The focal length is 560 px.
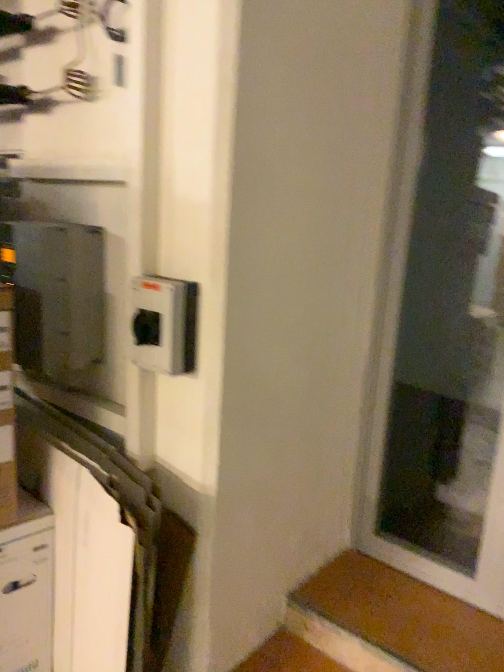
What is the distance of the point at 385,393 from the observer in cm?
206

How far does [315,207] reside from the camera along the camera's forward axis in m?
1.58

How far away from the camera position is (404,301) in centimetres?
292

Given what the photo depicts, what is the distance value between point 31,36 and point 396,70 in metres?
1.14

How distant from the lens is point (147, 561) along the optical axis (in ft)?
4.39

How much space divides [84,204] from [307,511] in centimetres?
124

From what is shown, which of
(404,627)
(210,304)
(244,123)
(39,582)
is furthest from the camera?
(404,627)

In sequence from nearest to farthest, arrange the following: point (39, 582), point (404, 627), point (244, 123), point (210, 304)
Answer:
point (244, 123)
point (210, 304)
point (39, 582)
point (404, 627)

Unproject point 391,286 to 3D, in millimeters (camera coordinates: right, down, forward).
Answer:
(492, -149, 1964)

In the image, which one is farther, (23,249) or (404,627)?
(404,627)

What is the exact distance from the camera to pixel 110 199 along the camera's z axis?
5.48 ft

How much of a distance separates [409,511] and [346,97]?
176 centimetres

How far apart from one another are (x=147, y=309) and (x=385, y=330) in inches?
34.5

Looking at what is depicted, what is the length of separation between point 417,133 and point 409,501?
153cm

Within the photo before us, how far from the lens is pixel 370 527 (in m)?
2.19

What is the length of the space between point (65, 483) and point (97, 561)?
236 millimetres

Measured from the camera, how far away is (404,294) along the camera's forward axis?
2924 millimetres

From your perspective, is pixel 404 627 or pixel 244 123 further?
pixel 404 627

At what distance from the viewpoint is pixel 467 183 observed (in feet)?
12.8

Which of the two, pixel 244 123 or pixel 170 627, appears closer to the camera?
pixel 244 123

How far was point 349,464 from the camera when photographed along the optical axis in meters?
2.06

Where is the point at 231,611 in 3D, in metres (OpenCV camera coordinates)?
(-0.06, 0.84, 1.66)

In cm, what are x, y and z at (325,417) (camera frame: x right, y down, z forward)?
(25, 29, 185)
